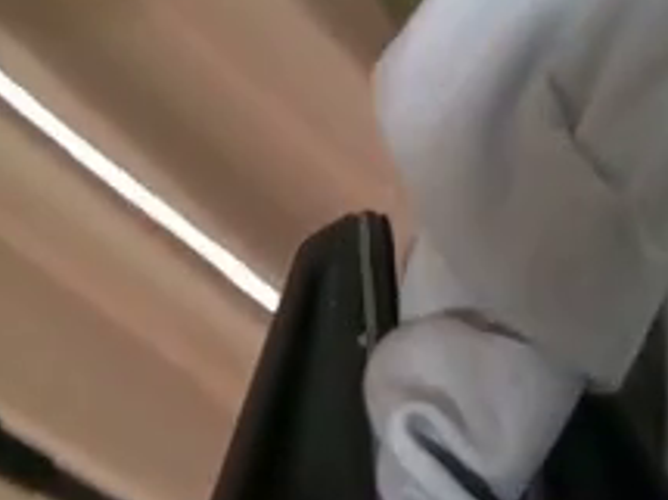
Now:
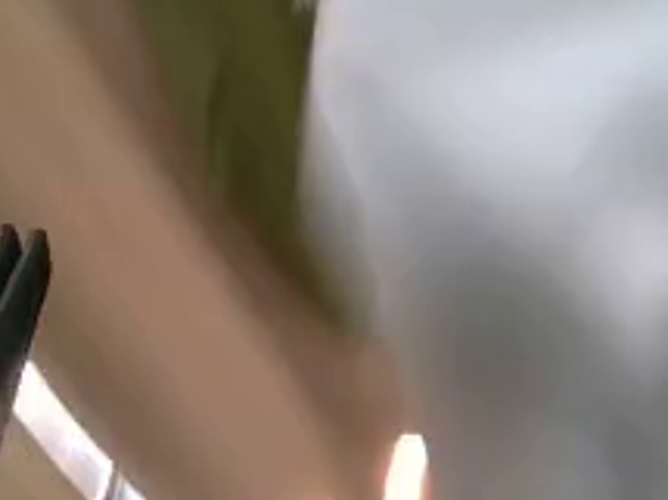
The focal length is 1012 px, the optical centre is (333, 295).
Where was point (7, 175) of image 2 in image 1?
[248, 129]
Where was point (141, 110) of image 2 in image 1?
[369, 34]
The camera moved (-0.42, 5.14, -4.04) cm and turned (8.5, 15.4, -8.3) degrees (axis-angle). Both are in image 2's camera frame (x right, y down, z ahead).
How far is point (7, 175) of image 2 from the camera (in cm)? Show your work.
Same point in image 1: (248, 129)
Lens distortion: small
Corrected for the turn = (248, 129) rotated by (-8.5, -15.4, 8.3) degrees = (-20, 244)
Disparity in y = 244 - 175 = 69 px
Pixels from centre = 244 - 295 = -51 px
Depth = (focal length * move down - pixels from centre * move ahead) / disparity = (1012 * 5.14 - (-51) * (-4.04)) / 69 = (5201.68 - 206.04) / 69 = 4995.64 / 69 = 72.4 cm
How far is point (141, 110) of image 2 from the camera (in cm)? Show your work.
Same point in image 1: (369, 34)
Lens distortion: small
Corrected for the turn = (369, 34) rotated by (-8.5, -15.4, 8.3) degrees = (123, 174)
Disparity in y = 174 - 110 = 64 px
Pixels from centre = 174 - 295 = -121 px
Depth = (focal length * move down - pixels from centre * move ahead) / disparity = (1012 * 5.14 - (-121) * (-4.04)) / 64 = (5201.68 - 488.84) / 64 = 4712.84 / 64 = 73.6 cm
